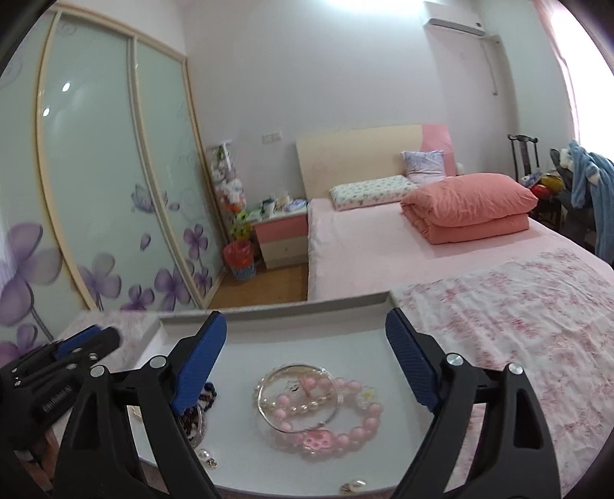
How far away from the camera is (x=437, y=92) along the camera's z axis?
166.6 cm

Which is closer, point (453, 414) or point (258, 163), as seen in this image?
point (453, 414)

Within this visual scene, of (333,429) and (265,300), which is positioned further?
(265,300)

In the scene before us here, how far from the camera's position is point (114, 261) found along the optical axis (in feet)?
2.954

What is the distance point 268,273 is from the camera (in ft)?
6.488

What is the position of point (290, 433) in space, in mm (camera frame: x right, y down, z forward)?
(-13, 154, 154)

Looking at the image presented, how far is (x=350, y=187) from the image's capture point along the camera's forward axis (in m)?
1.833

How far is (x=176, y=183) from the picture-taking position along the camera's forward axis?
60.60 inches

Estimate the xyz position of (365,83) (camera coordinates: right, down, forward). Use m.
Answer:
(0.525, -1.491, 1.703)

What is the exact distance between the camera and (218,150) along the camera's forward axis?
1.836m

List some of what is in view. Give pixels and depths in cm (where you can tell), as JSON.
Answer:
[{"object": "pink flower charm", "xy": [317, 440], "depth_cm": 14.3}, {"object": "tray", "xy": [269, 311], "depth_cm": 27.8}, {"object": "pink bead bracelet", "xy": [345, 422]}, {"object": "clear bangle", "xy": [299, 397]}]

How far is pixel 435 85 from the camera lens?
1.636 metres

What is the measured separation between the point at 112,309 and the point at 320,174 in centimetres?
182.6

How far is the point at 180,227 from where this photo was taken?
5.026 ft

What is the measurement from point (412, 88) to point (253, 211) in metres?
1.912

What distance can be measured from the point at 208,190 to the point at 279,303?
1.273m

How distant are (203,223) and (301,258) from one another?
35.25 inches

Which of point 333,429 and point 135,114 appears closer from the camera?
point 333,429
